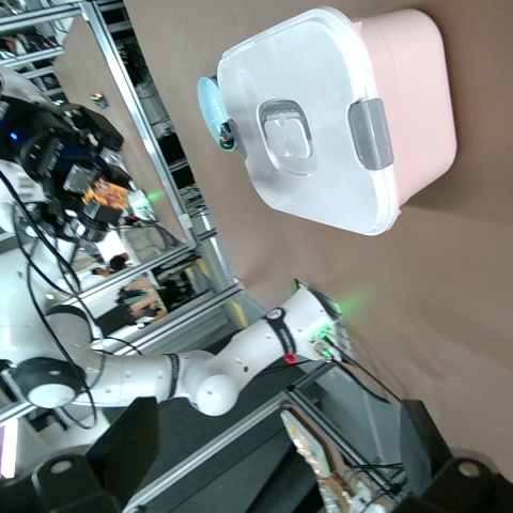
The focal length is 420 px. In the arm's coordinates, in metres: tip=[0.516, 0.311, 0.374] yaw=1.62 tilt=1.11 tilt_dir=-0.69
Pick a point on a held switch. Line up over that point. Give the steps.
Held switch: pixel (103, 192)
Going straight down, the gripper lands: right of the image
Gap right in the image ≈ -0.356 m
Gap up in the image ≈ -0.122 m
Image right, in the arm's axes = (cos(yaw), sin(yaw)) = (cos(1.62), sin(1.62)) = (-0.049, 0.999)
Image up, in the arm's axes = (-sin(yaw), cos(yaw)) = (-0.999, -0.049)
Move = gap right · image right + gap up · image up = -0.356 · (-0.049, 0.999) + (-0.122) · (-0.999, -0.049) = (0.139, -0.350) m
New position = tip + move = (0.516, 0.311) + (0.139, -0.350) = (0.655, -0.039) m
Distance to move = √(0.139² + (-0.350)²) = 0.377 m
Lined up already (within 0.02 m)? 0.377 ≥ 0.02, so no
